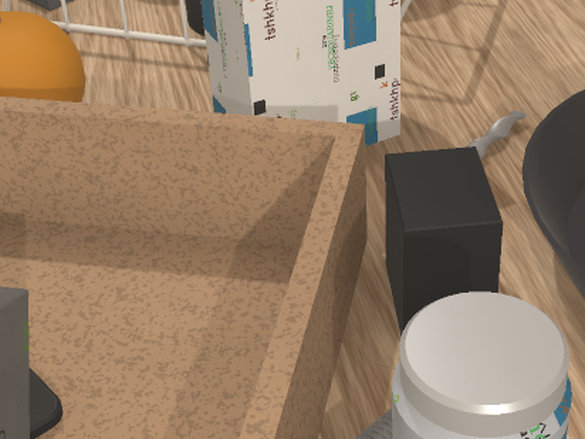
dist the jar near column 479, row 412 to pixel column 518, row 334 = 1.4 inches.
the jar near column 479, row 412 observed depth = 13.6 inches.
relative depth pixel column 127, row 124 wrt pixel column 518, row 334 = 7.8 inches.
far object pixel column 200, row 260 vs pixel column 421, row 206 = Pixel column 200, row 260.
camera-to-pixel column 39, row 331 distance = 21.7 inches.
